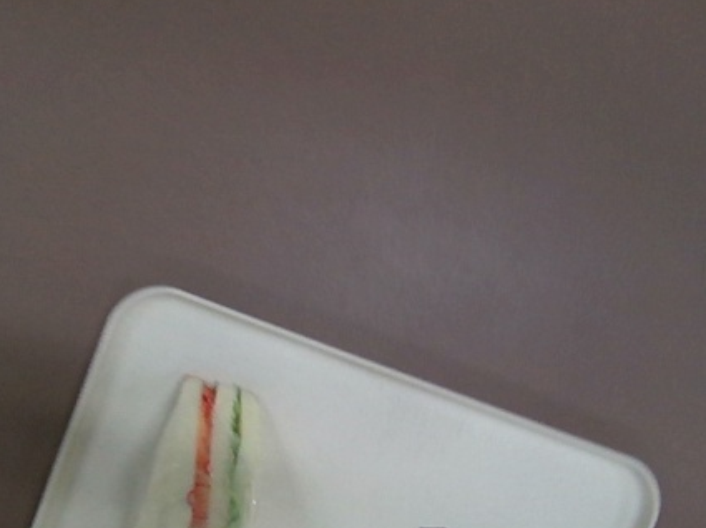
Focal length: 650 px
The spot at pixel (467,166) is how far from the camera, in mm? A rough figure will do. Spell it out. Answer: four hundred twenty-four millimetres
The tray at pixel (446,482) is how far from the camera, in mm? A rough figure will do. Spell it out. Answer: four hundred ten millimetres
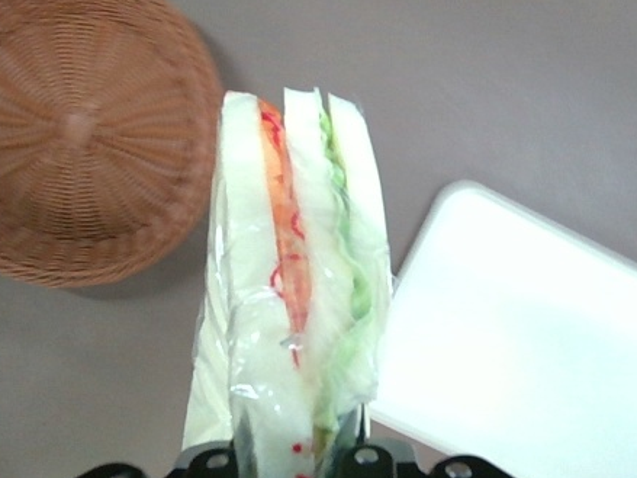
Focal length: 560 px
The reddish-brown wicker basket at pixel (63,116) is how far from the camera, in mm? A rough figure will do. Spell it out. Answer: five hundred sixty-four millimetres
The spot at pixel (610,429) is how far from the camera, in mm? A rough figure will do. Spell it out. Answer: five hundred eighty-seven millimetres
